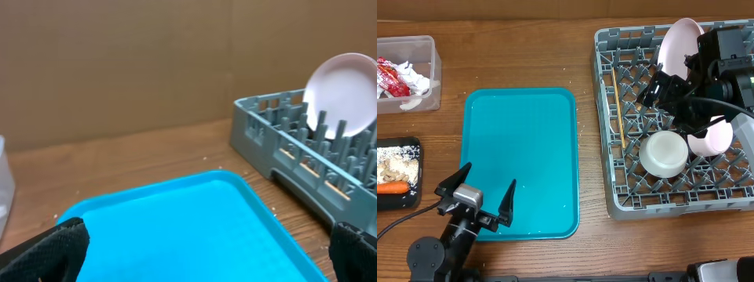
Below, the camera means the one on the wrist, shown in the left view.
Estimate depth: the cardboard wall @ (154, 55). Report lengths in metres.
0.589 metres
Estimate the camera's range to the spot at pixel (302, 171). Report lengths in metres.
0.393 metres
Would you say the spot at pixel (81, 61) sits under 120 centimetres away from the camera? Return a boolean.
true
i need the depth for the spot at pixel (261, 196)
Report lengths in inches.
17.1 inches
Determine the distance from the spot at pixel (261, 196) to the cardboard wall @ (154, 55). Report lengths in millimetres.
388 millimetres
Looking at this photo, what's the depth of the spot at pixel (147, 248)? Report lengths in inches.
13.9 inches
